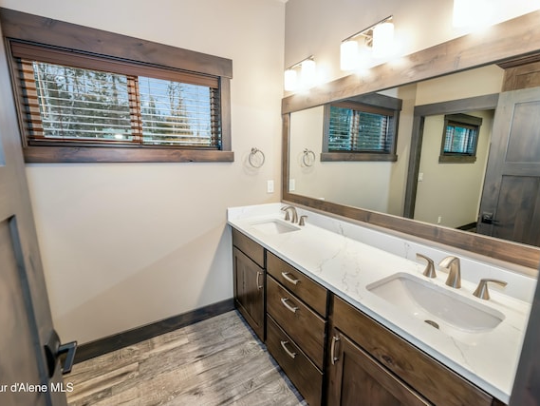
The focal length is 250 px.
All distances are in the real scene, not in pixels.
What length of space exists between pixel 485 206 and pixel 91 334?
2.55 meters

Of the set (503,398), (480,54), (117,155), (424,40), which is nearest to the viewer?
(503,398)

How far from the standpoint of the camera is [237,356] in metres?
1.87

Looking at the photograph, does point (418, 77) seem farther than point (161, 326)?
No

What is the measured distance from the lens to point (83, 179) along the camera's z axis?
5.52 feet

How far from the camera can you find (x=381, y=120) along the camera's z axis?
5.10 feet

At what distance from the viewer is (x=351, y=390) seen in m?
1.10

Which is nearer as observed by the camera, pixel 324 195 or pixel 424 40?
pixel 424 40

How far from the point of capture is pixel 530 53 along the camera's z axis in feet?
3.04

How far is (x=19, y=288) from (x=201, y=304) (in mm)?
1830

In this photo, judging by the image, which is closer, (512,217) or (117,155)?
(512,217)

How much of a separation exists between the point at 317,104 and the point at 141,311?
2.11 metres

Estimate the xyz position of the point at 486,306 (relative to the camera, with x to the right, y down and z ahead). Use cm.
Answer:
(87, 42, 98)

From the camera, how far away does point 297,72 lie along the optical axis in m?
2.11

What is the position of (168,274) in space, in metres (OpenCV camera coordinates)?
(-0.81, 0.57, 2.07)

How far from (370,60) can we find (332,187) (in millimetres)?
896

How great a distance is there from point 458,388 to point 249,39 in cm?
242

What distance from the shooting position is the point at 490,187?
1101 mm

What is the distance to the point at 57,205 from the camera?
1.64m

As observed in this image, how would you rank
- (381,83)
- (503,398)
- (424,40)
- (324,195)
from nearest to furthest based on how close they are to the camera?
(503,398)
(424,40)
(381,83)
(324,195)

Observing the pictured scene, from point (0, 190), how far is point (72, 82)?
59.2 inches

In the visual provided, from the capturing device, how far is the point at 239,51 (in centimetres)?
206

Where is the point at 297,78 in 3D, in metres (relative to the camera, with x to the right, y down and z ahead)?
(0.23, -1.04, 2.11)
